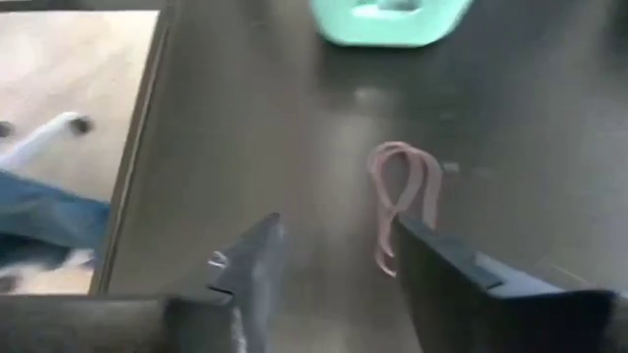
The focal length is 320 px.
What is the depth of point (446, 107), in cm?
19.3
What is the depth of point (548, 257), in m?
0.163
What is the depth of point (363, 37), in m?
0.189
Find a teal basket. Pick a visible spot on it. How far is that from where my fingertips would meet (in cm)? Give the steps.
Where the fingertips would meet: at (344, 230), depth ≈ 10.9 cm
Teal basket: at (367, 23), depth ≈ 17.6 cm
Ahead = object depth - fingertip depth = 17.6 - 10.9 = 6.7 cm
Right of the fingertips ≈ 1.9 cm
Down from the fingertips ≈ -10.3 cm
Distance = √(ahead² + right² + down²) = √(6.7² + 1.9² + (-10.3)²) = 12.4 cm
